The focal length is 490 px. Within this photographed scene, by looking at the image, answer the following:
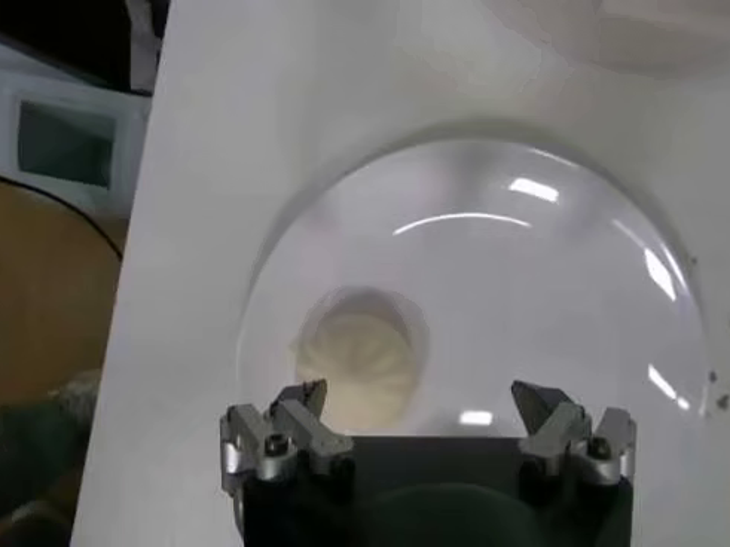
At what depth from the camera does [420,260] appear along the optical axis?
0.340 meters

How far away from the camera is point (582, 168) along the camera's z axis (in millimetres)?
318

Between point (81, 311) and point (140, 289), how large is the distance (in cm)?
96.2

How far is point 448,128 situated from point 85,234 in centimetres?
108.4

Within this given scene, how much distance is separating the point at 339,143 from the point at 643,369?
266 mm

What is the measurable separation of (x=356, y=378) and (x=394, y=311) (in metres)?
0.066

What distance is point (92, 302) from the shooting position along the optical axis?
1.176 meters

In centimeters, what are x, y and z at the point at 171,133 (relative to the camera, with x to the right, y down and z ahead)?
(-13.5, -9.9, 35.7)

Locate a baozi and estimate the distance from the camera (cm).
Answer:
(359, 353), 30.1 cm

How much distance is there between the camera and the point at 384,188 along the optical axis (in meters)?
0.328

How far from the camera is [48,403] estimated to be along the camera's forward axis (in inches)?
43.13

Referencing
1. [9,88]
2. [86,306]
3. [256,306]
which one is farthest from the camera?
[86,306]

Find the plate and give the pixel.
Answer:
(556, 299)

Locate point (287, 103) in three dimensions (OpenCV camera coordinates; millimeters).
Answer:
(-54, -120, 353)

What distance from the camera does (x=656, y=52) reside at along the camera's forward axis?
339 millimetres

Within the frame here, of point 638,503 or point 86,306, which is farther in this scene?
point 86,306

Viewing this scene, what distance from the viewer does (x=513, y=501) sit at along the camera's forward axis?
133 mm

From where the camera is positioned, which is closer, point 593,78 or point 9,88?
point 593,78

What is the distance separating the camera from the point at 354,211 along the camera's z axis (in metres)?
0.330
